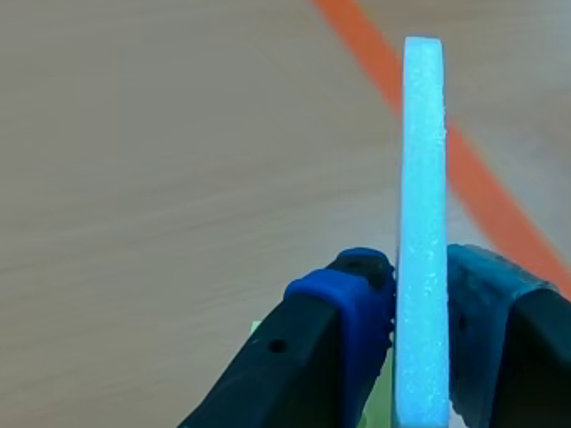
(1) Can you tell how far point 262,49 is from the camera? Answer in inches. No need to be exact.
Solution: 12 in
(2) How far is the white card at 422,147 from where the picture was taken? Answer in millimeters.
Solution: 114 mm
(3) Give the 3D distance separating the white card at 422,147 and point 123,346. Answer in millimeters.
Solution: 127 mm
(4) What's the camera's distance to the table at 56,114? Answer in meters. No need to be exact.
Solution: 0.27 m
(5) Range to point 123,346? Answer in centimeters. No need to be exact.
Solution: 20 cm
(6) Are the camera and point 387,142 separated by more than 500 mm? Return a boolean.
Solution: false
